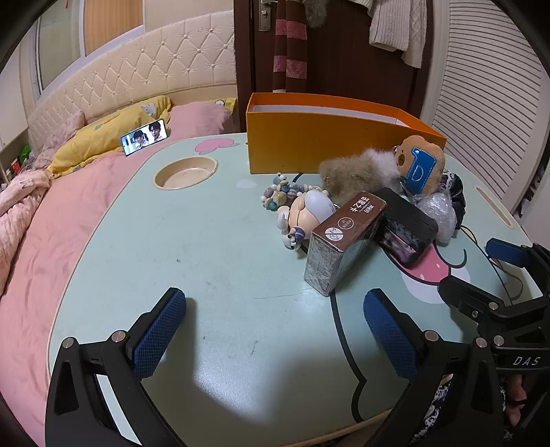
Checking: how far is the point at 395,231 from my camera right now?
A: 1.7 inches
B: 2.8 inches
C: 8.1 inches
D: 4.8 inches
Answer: D
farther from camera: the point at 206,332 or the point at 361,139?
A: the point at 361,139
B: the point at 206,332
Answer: A
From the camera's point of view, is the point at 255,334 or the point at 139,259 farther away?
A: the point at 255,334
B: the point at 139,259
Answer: B
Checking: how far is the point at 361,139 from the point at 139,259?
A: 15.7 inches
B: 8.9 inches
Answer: B
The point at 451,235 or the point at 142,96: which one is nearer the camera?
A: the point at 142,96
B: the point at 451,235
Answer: B
